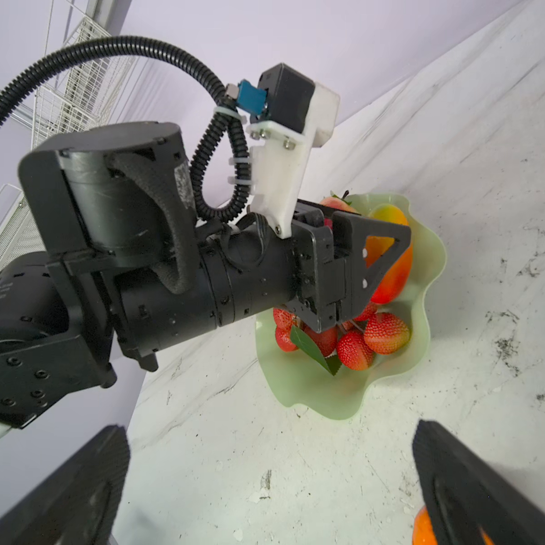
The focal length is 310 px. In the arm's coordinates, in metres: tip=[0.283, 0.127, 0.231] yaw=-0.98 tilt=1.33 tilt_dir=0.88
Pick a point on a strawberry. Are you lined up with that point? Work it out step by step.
Strawberry: pixel (386, 334)
Going straight down, the gripper lands at: (511, 497)
Gap right in the picture ≈ -0.033 m
Gap up in the picture ≈ 0.112 m
Picture right, in the arm's axes = (cos(yaw), sin(yaw)) = (cos(-0.98), sin(-0.98)) = (0.557, -0.830)
Picture up, in the arm's axes = (-sin(yaw), cos(yaw)) = (0.830, 0.557)
Move = gap right × picture right + gap up × picture up = -0.033 × (0.557, -0.830) + 0.112 × (0.830, 0.557) = (0.075, 0.090) m
Goal = tip + move = (0.283, 0.127) + (0.075, 0.090) = (0.358, 0.217) m
Distance to move = √(0.075² + 0.090²) = 0.117 m
Lined up (within 0.02 m)? 0.117 ≥ 0.02, so no
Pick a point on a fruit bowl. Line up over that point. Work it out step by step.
Fruit bowl: pixel (301, 381)
Going straight down, the gripper lands at: (511, 497)
Gap right in the picture ≈ -0.135 m
Gap up in the picture ≈ 0.102 m
Picture right, in the arm's axes = (cos(yaw), sin(yaw)) = (cos(-0.98), sin(-0.98)) = (0.557, -0.830)
Picture up, in the arm's axes = (-sin(yaw), cos(yaw)) = (0.830, 0.557)
Move = gap right × picture right + gap up × picture up = -0.135 × (0.557, -0.830) + 0.102 × (0.830, 0.557) = (0.009, 0.169) m
Goal = tip + move = (0.283, 0.127) + (0.009, 0.169) = (0.292, 0.296) m
Distance to move = √(0.009² + 0.169²) = 0.169 m
Already lined up (within 0.02 m)? 0.169 ≥ 0.02, so no
